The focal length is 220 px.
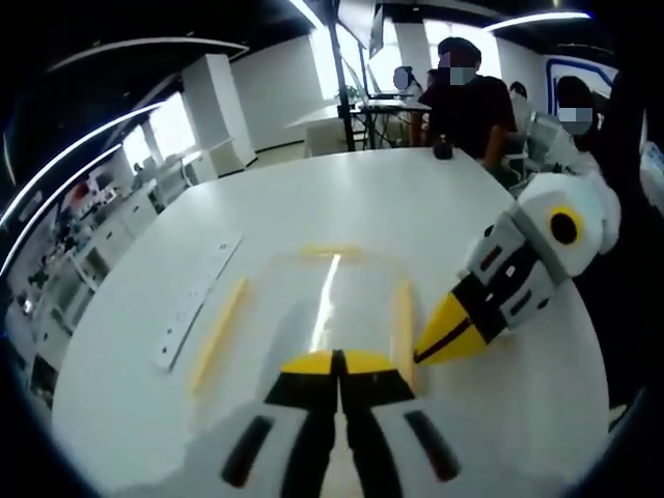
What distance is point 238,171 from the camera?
3.85 m

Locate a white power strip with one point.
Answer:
(198,301)

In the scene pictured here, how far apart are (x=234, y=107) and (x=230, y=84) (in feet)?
1.94

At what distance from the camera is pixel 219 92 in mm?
2986

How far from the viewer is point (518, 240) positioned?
12.5cm

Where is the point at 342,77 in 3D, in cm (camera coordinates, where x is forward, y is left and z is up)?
(68.0, -3.0, 68.7)

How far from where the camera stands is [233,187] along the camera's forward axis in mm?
680

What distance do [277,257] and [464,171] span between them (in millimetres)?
501

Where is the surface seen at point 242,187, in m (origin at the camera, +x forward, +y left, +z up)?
(0.656, 0.307, 0.201)

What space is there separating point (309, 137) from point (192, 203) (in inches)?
68.73

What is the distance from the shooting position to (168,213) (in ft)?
2.26

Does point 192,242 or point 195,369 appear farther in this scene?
point 192,242

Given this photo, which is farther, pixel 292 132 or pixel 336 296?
pixel 292 132

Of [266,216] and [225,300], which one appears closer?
[225,300]

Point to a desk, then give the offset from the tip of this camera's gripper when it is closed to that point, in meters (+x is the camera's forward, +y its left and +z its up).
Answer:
[389,104], offset (0.542, -0.204, 0.586)

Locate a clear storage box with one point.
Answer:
[358,285]

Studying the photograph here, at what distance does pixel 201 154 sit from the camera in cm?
241.3

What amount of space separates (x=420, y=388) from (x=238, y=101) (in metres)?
5.31

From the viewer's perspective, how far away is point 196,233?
1.551 ft

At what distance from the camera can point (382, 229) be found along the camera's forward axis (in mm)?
347

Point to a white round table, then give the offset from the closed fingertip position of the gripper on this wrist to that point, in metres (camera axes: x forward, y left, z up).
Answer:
(311, 198), offset (0.352, 0.050, 0.161)
